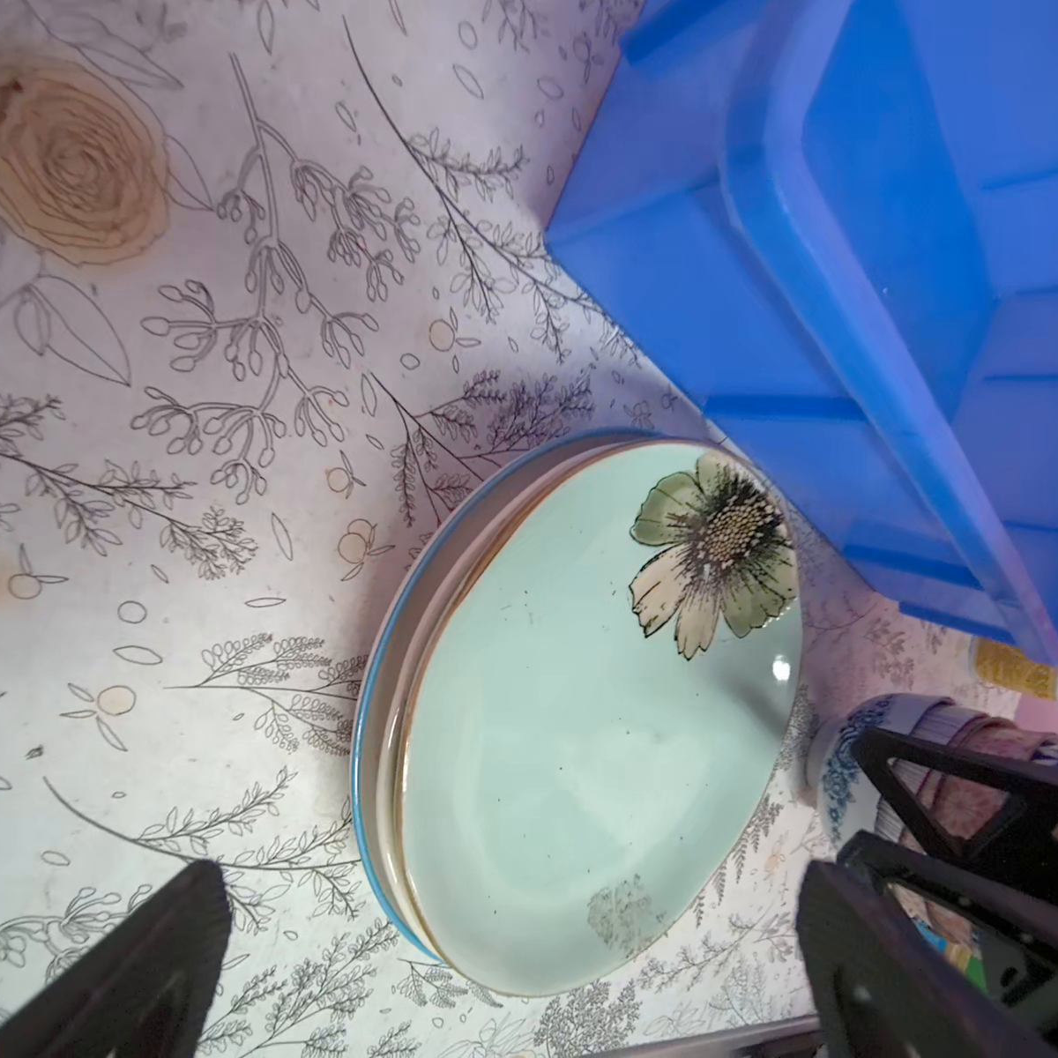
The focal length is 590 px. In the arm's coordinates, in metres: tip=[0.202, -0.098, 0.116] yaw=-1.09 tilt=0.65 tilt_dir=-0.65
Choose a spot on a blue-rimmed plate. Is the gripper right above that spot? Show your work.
Blue-rimmed plate: at (367, 746)
Spot straight below the gripper: (304, 664)
Error right in the image: about 0.010 m
Error up in the image: about -0.019 m
Image right, in the arm's axes = (cos(yaw), sin(yaw)) = (cos(-1.09), sin(-1.09)) = (0.462, -0.887)
Image up, in the arm's axes = (-sin(yaw), cos(yaw)) = (0.887, 0.462)
Move = error right * image right + error up * image up = 0.010 * (0.462, -0.887) + (-0.019) * (0.887, 0.462) = (-0.012, -0.018) m
Target = tip + move = (0.202, -0.098) + (-0.012, -0.018) = (0.190, -0.116) m
Length of the move = sqrt((-0.012)^2 + (-0.018)^2) = 0.022 m
Lined up (within 0.02 m)? 0.022 >= 0.02, so no
